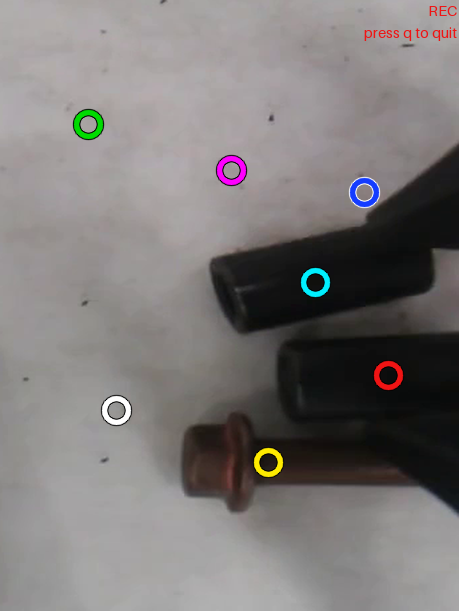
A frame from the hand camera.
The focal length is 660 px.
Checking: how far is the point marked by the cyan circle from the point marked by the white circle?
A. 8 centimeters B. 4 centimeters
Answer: B
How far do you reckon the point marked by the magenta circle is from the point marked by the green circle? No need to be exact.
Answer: 3 centimeters
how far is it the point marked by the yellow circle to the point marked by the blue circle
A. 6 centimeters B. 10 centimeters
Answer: A
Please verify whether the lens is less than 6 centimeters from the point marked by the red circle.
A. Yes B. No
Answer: B
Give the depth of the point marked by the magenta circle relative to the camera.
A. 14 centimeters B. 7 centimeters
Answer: A
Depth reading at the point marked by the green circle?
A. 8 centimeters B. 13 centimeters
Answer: B
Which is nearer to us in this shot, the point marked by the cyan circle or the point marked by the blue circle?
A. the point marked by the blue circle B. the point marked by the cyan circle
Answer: B
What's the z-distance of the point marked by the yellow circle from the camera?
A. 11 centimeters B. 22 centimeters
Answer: A
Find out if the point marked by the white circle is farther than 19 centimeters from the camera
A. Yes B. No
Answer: B
